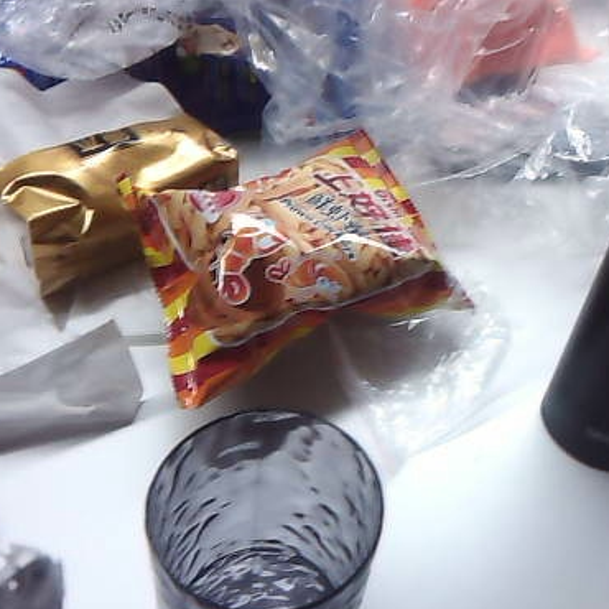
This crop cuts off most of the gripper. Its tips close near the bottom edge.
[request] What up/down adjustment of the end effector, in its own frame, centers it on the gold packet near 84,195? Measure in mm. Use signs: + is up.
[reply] -72
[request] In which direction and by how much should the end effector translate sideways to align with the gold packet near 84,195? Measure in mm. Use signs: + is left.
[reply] +168
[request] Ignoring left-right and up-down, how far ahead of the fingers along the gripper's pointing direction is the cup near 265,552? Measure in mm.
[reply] 160
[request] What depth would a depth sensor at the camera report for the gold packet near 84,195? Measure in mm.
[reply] 404
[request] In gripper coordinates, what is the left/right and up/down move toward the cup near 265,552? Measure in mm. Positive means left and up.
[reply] +53, -174
